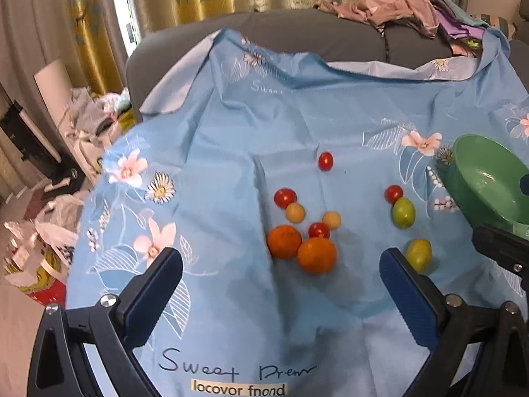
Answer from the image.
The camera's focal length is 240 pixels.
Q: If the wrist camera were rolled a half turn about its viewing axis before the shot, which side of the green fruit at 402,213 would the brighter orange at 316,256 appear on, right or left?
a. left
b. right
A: b
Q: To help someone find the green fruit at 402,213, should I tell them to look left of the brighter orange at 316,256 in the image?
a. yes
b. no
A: b
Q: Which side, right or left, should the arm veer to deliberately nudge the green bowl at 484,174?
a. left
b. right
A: b
